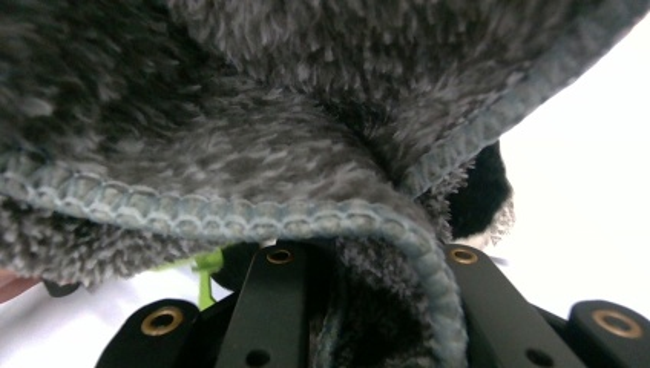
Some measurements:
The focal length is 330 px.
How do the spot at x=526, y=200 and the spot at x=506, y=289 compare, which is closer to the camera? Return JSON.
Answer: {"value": "spot at x=506, y=289"}
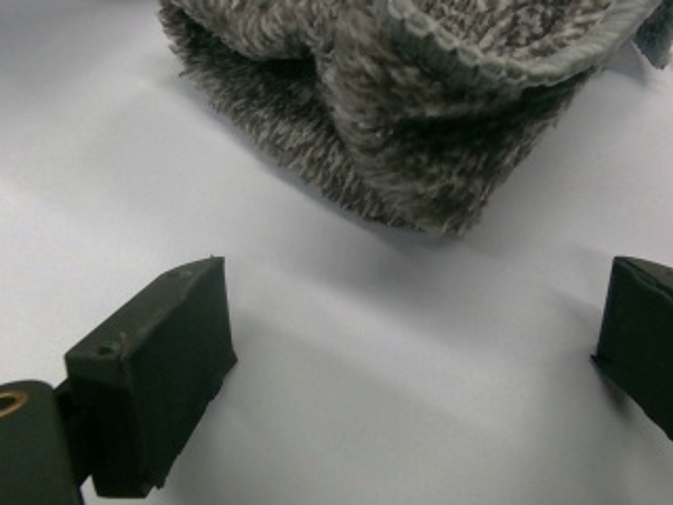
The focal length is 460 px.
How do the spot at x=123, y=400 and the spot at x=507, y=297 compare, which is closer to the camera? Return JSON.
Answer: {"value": "spot at x=123, y=400"}
